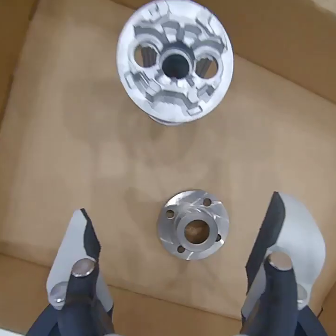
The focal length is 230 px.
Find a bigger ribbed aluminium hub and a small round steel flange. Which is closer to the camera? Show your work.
Bigger ribbed aluminium hub: pixel (174, 69), depth ≈ 10.8 cm
Small round steel flange: pixel (194, 227), depth ≈ 18.5 cm
Comparison: 10.8 < 18.5
Closer: bigger ribbed aluminium hub
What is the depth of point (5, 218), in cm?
17.0
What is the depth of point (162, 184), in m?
0.178
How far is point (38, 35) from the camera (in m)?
0.150
